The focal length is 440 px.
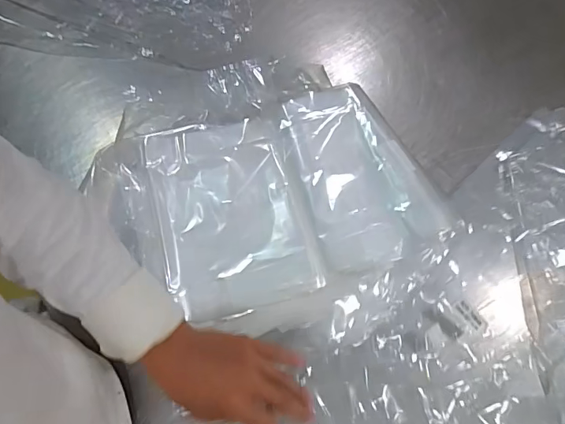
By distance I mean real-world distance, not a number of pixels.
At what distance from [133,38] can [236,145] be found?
240 millimetres

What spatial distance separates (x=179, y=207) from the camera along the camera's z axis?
0.520 m

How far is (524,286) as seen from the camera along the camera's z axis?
49.6cm

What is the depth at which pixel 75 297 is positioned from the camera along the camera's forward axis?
385 millimetres

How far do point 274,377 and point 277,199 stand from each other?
198 millimetres

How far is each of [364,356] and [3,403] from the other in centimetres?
33.3

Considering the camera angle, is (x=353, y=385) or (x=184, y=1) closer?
(x=353, y=385)

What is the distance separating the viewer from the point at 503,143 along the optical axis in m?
0.571

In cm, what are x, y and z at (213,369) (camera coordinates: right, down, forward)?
(-6.2, 14.2, 40.5)

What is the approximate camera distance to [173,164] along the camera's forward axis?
53.3cm

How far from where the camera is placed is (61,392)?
0.356 meters

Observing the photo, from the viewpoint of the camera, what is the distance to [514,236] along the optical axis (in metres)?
0.512

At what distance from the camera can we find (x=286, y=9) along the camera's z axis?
26.25 inches

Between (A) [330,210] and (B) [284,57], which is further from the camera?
(B) [284,57]

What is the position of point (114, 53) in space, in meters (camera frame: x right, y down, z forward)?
(-0.239, -0.225, 0.637)

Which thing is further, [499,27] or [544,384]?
[499,27]

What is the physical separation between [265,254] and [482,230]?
9.88 inches

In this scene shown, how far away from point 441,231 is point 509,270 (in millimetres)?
92

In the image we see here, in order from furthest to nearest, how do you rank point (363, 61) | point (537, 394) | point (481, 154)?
point (363, 61)
point (481, 154)
point (537, 394)

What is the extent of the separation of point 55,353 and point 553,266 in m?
0.523

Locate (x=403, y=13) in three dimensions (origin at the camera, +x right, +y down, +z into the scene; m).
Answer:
(0.180, -0.294, 0.652)

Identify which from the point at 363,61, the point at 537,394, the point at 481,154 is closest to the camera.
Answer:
the point at 537,394

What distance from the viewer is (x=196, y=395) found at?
1.306ft
